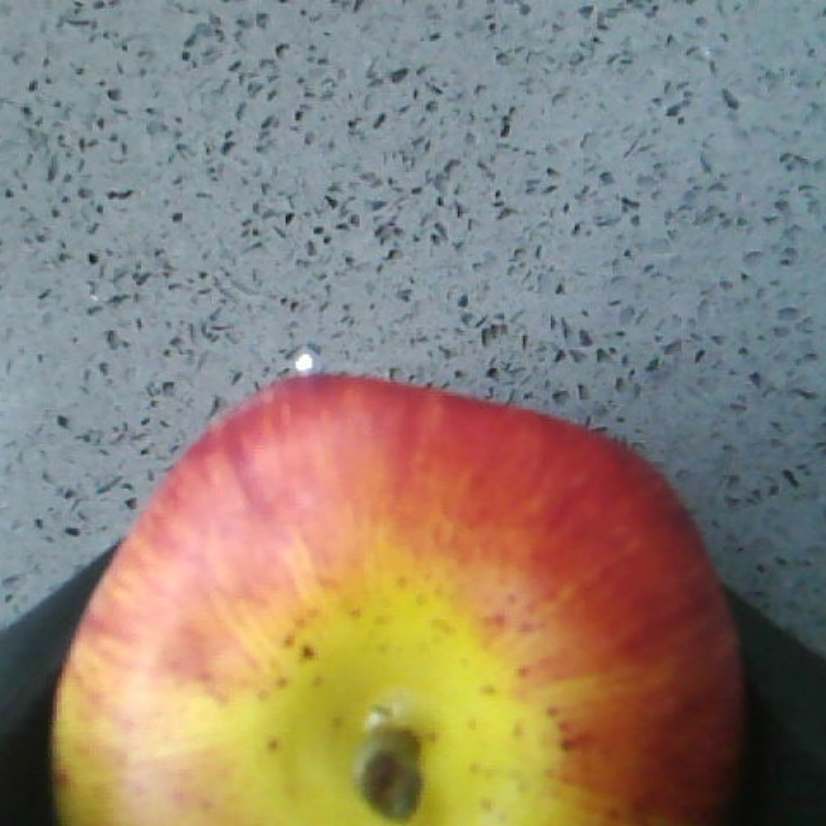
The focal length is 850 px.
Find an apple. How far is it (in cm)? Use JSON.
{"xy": [396, 603], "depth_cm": 7.3}
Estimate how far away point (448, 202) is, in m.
0.156
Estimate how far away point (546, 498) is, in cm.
7.5
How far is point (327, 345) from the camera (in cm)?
15.0
